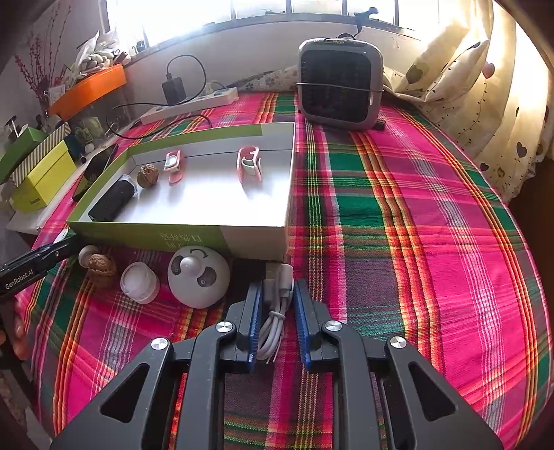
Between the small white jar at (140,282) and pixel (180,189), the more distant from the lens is pixel (180,189).
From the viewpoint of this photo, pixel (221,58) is 0.406 metres away.
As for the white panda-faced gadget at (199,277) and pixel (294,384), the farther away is the white panda-faced gadget at (199,277).
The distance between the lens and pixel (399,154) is 0.220 metres.
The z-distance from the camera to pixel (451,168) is 0.201 metres.
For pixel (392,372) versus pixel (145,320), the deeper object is pixel (145,320).
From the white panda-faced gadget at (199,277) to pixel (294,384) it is 0.081 metres.
